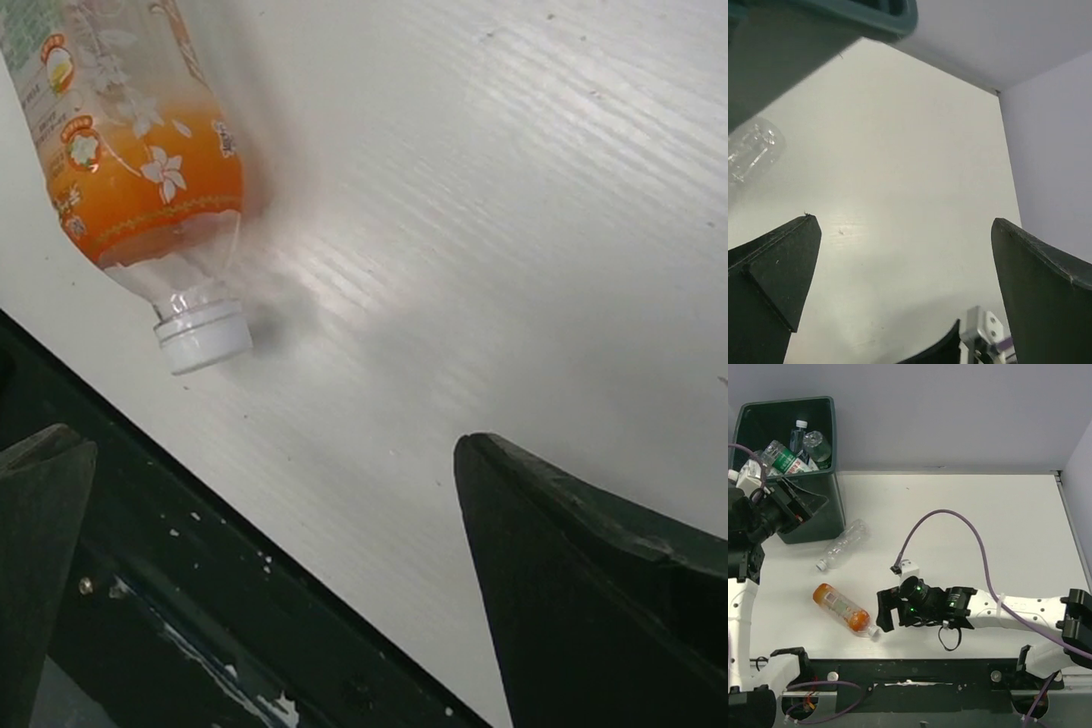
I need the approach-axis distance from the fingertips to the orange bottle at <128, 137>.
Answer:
9.1 centimetres.
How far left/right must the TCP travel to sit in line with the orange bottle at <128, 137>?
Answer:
Left 4.3 centimetres.
